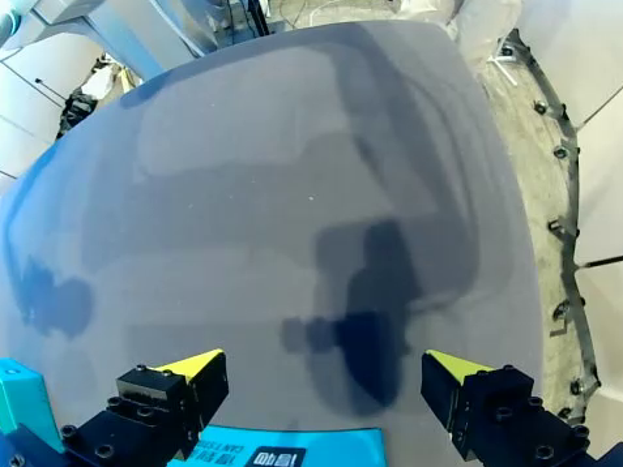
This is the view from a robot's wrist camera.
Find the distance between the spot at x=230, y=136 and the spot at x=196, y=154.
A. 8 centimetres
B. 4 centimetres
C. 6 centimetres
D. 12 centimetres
C. 6 centimetres
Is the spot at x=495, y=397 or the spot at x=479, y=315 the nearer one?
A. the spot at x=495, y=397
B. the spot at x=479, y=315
A. the spot at x=495, y=397
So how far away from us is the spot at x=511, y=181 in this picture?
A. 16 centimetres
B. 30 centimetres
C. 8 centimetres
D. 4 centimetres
B. 30 centimetres
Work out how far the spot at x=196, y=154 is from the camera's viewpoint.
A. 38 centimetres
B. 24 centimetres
A. 38 centimetres
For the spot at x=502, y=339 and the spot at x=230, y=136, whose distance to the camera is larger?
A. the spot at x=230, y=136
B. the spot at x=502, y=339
A. the spot at x=230, y=136
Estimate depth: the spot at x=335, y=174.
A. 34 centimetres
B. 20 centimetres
A. 34 centimetres
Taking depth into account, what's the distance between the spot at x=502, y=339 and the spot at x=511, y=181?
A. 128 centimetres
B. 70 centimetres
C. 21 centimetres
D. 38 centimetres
C. 21 centimetres
